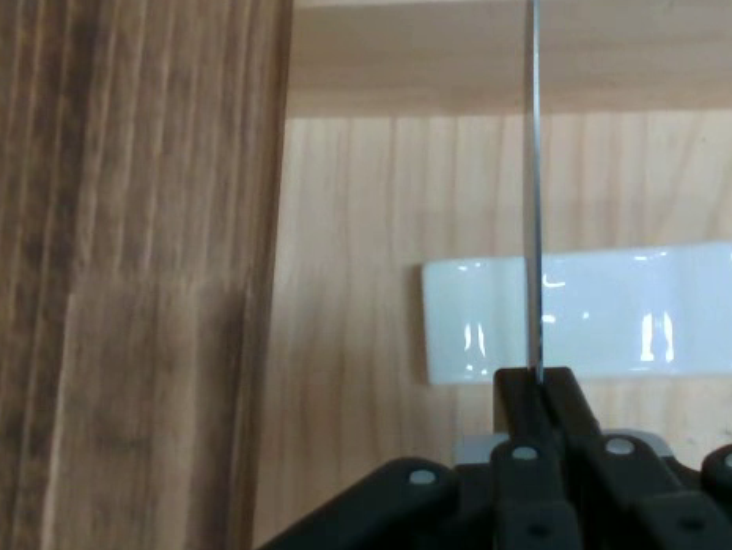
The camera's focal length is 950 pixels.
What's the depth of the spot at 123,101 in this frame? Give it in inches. 10.1 in
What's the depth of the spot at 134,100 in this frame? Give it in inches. 10.0 in
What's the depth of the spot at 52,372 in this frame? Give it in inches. 9.6 in
